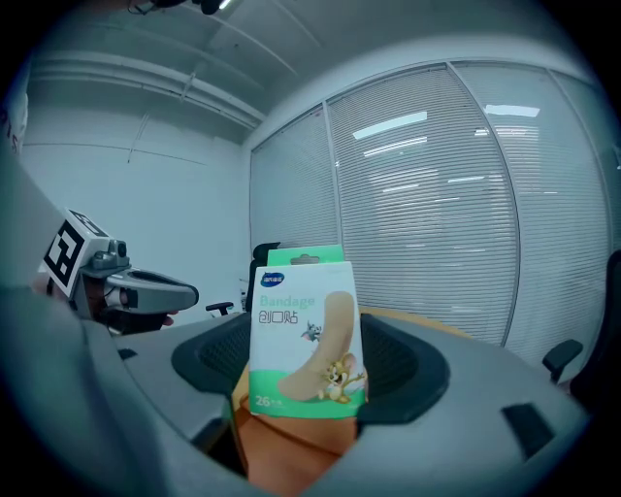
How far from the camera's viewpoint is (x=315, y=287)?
9.1 centimetres

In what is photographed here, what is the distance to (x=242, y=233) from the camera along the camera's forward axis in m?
1.70

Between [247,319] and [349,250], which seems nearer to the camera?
[247,319]

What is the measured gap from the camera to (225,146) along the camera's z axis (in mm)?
1584

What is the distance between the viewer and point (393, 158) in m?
0.75

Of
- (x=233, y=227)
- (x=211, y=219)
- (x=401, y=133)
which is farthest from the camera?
(x=233, y=227)

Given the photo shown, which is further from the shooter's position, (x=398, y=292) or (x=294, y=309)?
(x=398, y=292)

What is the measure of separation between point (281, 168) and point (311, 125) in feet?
1.61

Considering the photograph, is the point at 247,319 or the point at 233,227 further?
the point at 233,227

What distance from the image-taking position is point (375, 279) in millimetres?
845

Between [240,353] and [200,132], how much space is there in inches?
92.38

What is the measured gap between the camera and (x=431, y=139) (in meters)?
0.60

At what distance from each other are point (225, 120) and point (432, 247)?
276.7 cm

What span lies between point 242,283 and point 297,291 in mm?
1800

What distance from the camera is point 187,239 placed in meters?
1.27

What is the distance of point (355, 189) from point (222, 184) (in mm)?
1573

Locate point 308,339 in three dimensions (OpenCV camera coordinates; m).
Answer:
(-0.002, 0.053, 0.075)

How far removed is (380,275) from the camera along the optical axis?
827mm

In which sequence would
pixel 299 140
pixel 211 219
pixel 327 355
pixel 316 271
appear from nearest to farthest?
pixel 327 355 → pixel 316 271 → pixel 299 140 → pixel 211 219

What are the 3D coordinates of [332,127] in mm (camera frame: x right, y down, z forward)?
(173, -948, 985)

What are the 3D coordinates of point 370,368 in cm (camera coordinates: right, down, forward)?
(3.6, 7.5, 7.1)

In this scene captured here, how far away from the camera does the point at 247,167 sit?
5.420ft

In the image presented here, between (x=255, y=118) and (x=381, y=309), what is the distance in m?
2.44
